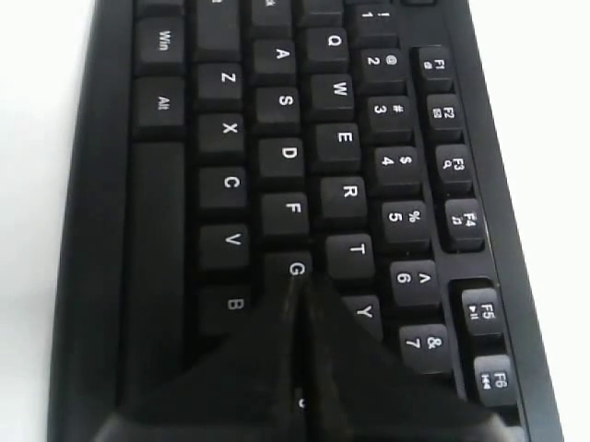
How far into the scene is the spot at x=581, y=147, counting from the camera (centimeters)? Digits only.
18.3
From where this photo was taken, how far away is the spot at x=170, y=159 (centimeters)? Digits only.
14.4
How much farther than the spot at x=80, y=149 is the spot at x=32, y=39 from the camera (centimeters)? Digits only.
2.2
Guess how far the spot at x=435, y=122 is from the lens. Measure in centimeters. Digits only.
15.4
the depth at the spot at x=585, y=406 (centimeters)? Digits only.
15.3
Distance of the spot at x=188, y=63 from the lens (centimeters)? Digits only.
15.6
